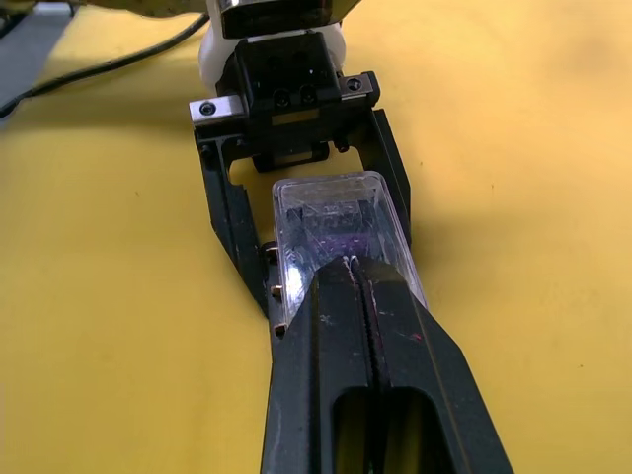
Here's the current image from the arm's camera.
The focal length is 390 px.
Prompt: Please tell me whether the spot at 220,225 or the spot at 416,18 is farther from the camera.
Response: the spot at 416,18

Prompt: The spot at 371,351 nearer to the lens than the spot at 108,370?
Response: yes

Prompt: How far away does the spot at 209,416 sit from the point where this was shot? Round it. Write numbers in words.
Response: five inches

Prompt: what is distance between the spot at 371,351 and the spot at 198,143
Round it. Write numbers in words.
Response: five inches

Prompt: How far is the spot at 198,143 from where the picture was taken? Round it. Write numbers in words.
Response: six inches

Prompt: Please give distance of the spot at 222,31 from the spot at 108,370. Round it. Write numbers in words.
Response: five inches

